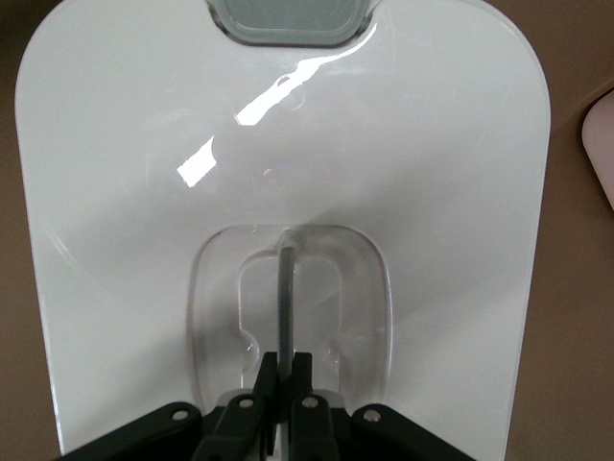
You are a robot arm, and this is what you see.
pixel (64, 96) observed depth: 0.153 m.
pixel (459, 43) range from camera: 0.159 m.
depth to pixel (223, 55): 0.155 m.
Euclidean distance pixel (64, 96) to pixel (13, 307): 0.401 m.
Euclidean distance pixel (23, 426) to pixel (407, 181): 0.570 m.
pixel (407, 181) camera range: 0.175 m.
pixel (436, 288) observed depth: 0.189 m.
